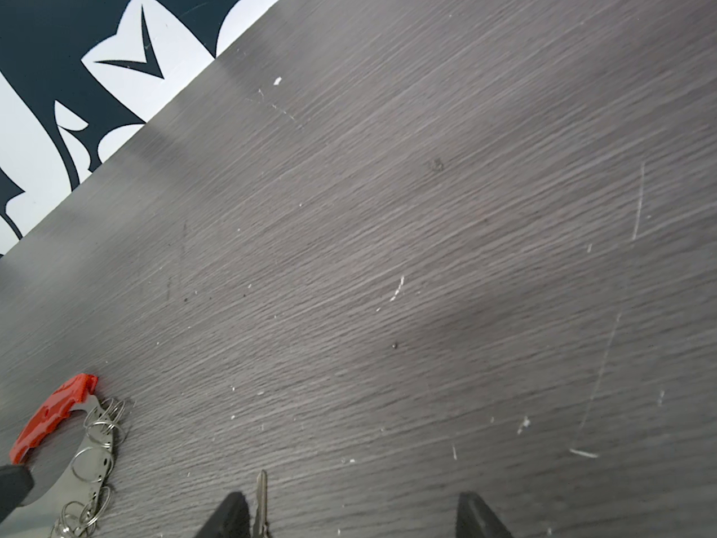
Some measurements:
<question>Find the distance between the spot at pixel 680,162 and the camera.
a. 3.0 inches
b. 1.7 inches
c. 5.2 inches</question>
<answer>c. 5.2 inches</answer>
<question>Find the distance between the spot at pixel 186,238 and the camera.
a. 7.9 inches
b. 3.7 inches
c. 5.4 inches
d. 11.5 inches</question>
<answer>d. 11.5 inches</answer>
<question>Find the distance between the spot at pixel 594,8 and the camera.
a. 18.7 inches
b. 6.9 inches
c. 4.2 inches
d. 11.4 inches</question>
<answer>b. 6.9 inches</answer>
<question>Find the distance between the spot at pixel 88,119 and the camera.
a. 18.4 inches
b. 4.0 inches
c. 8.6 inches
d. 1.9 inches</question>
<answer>a. 18.4 inches</answer>
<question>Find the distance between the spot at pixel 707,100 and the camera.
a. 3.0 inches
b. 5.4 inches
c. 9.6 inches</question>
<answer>b. 5.4 inches</answer>
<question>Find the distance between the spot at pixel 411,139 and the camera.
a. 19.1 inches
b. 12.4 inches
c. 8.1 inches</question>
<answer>c. 8.1 inches</answer>
